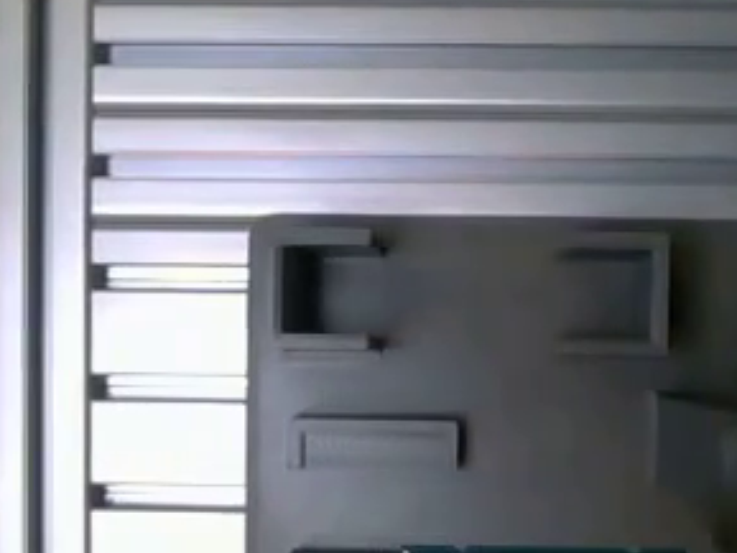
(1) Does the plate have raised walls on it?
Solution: Yes, several raised walls.
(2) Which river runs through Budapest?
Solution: The Danube runs through Budapest.
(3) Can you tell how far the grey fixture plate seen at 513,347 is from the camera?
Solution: 13.7 inches
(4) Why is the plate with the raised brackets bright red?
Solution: It isn't red, the plate is dark grey.
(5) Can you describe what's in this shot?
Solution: A dark grey plate with raised bracket-like holders sits on a silver slotted metal surface, with bright glare on the left.
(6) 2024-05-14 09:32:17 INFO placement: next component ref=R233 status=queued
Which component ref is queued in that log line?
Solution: R233
